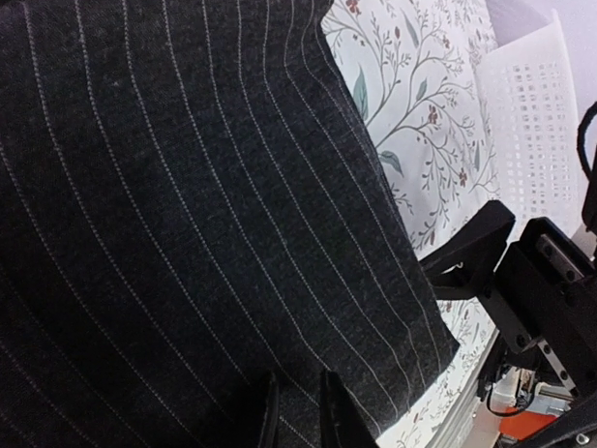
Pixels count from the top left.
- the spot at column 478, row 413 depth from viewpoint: 0.415 m
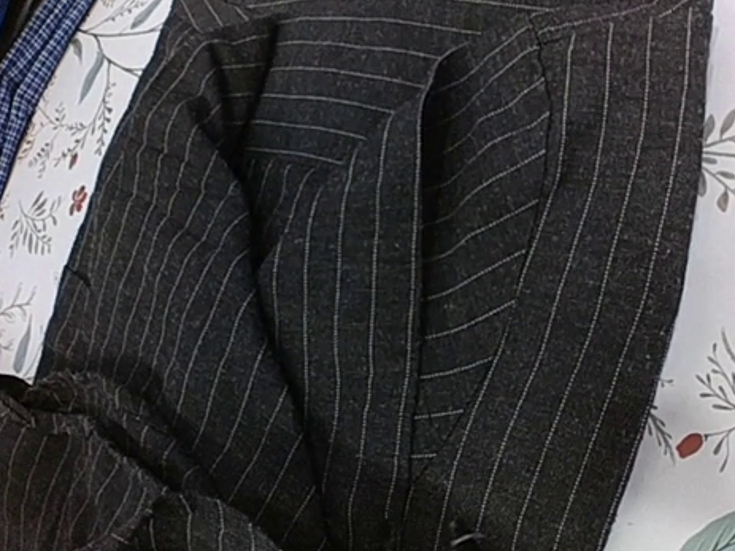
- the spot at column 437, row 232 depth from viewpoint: 0.165 m
